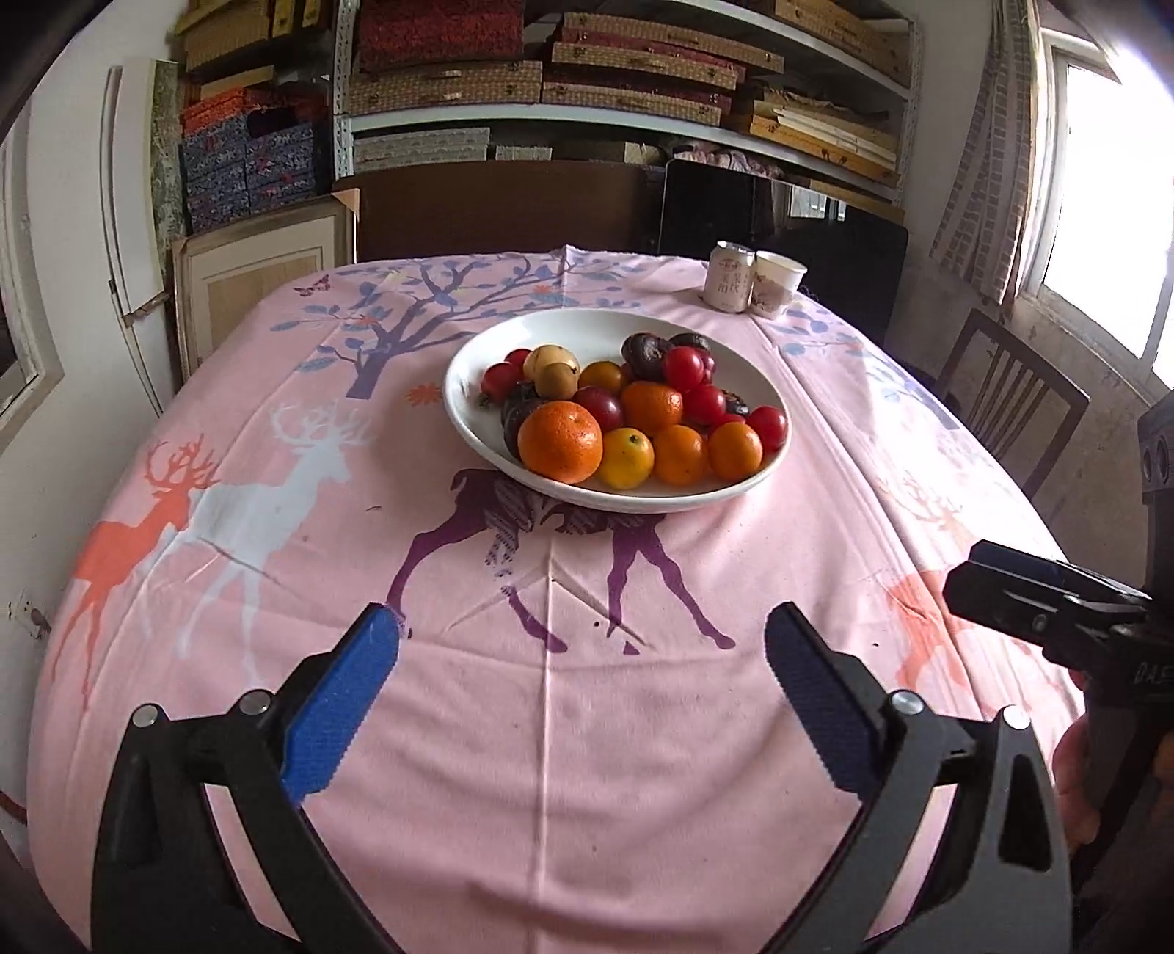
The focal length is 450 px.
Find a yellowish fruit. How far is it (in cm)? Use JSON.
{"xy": [544, 356], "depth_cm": 30.5}
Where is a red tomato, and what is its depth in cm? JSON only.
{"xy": [768, 422], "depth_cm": 27.7}
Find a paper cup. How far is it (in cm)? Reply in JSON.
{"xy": [776, 273], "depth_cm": 51.9}
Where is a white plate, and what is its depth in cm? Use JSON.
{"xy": [593, 332], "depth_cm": 41.2}
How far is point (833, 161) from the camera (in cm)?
102.9
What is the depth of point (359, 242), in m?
1.042
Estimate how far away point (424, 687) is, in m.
0.182
